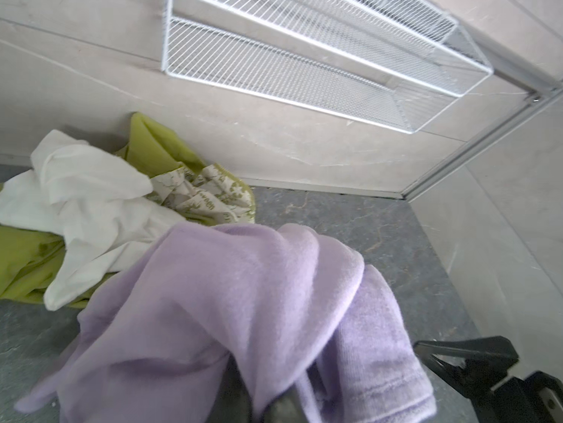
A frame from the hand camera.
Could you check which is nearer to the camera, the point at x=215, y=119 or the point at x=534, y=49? The point at x=215, y=119 is in front.
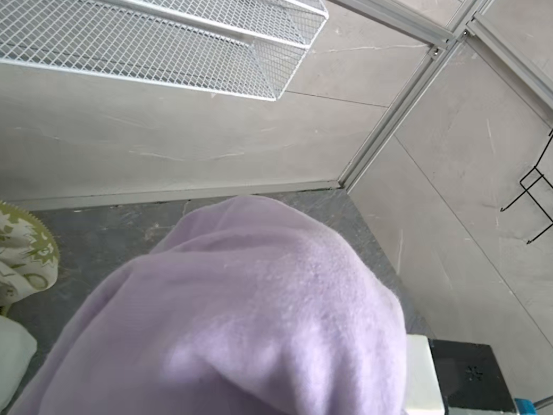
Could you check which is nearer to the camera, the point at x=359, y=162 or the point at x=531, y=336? The point at x=531, y=336 is in front.
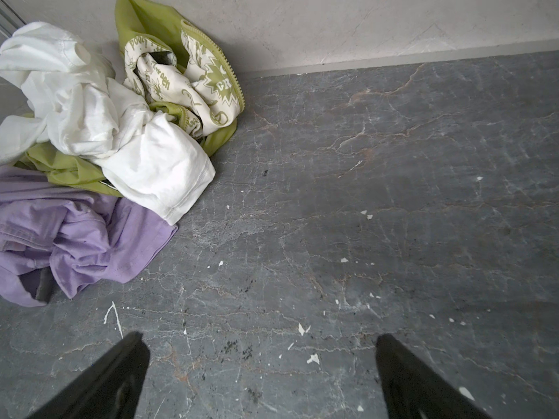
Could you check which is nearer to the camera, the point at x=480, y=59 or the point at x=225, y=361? The point at x=225, y=361 is in front.
